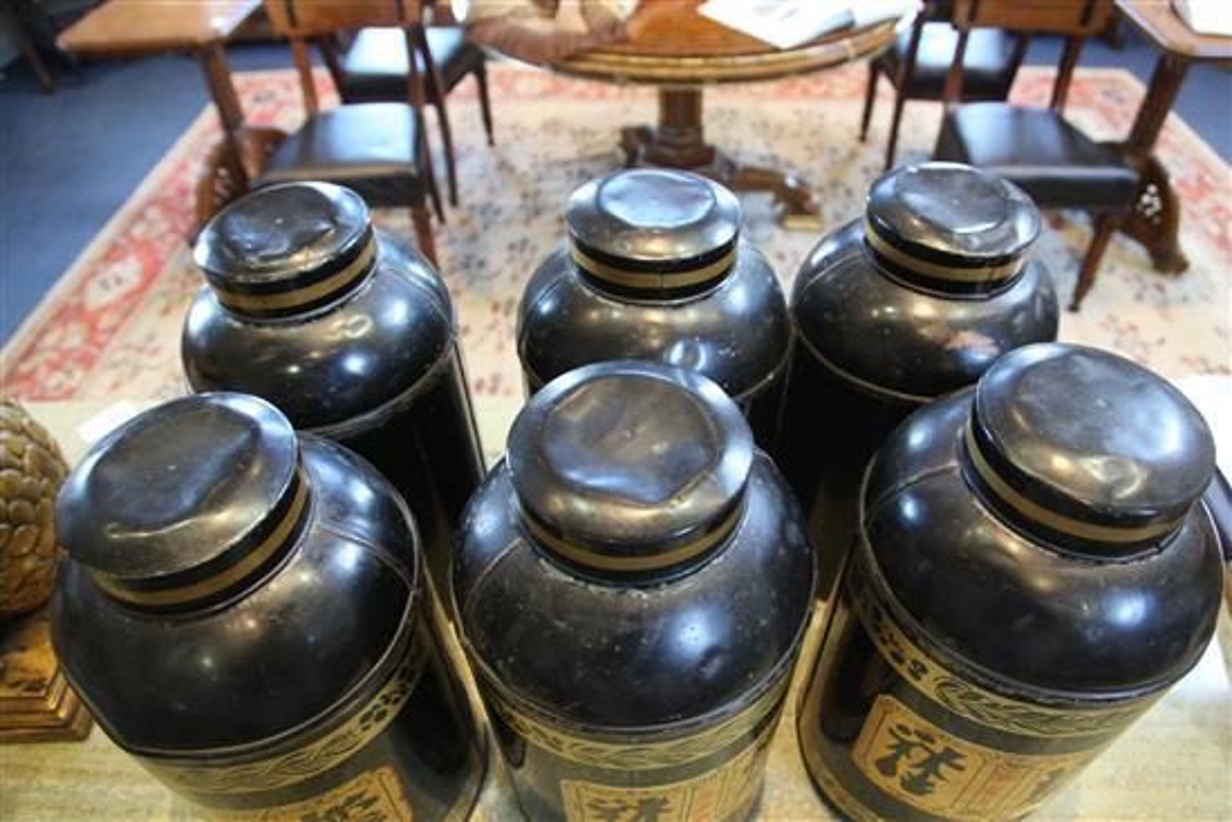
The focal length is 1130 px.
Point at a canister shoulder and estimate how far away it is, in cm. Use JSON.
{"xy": [256, 628], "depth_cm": 75.0}
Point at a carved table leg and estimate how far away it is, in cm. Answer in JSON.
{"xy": [1152, 173], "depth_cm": 270.9}
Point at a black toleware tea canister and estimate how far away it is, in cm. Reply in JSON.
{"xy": [903, 325], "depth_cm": 93.5}
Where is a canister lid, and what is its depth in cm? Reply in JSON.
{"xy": [184, 500], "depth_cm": 72.7}
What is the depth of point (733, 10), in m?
2.324
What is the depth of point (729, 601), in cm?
75.5
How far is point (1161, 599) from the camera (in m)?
0.756
